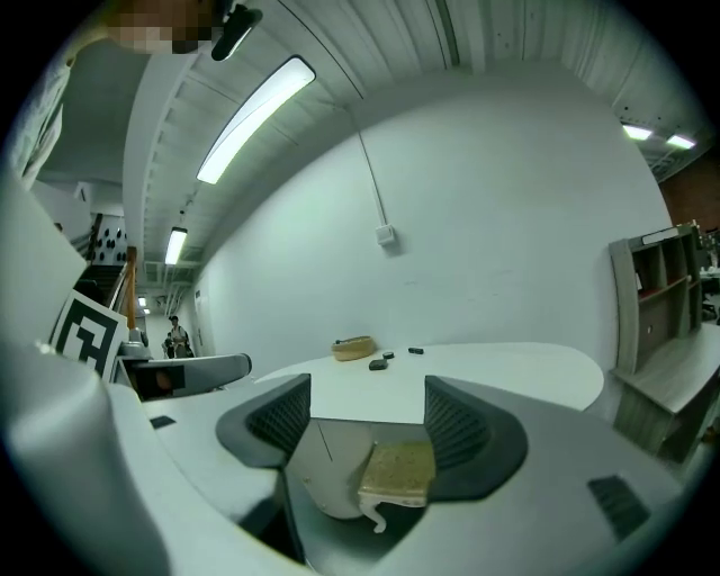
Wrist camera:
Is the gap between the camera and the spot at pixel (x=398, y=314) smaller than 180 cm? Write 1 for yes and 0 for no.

1

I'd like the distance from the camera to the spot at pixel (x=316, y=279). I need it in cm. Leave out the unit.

113.2

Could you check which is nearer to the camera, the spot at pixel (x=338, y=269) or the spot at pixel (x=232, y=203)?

spot at pixel (x=338, y=269)

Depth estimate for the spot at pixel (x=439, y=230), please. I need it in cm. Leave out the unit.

78.3

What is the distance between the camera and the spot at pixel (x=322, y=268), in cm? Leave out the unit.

111.0

